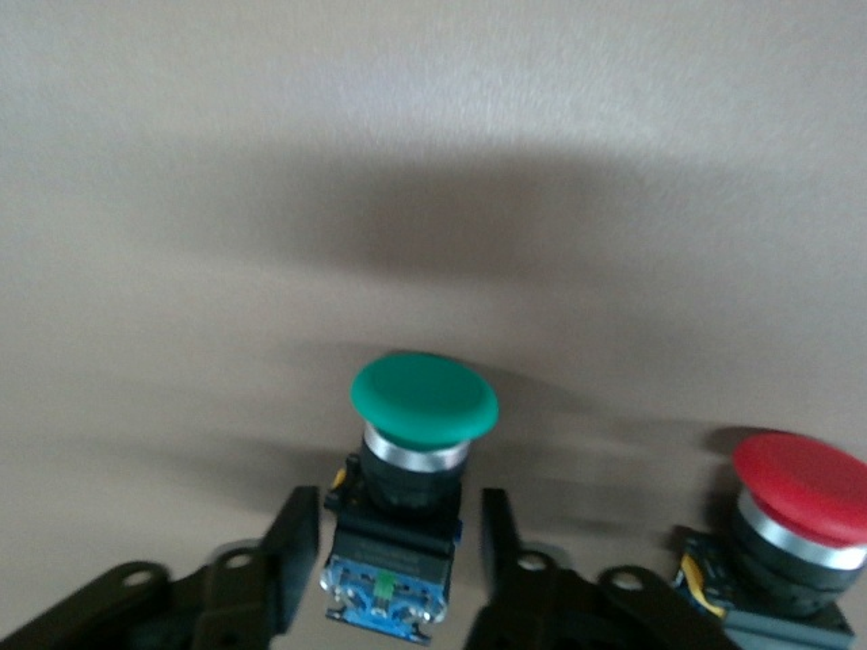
> How far is the green-capped push button from the end effector fingertips?
My estimate: 52 mm.
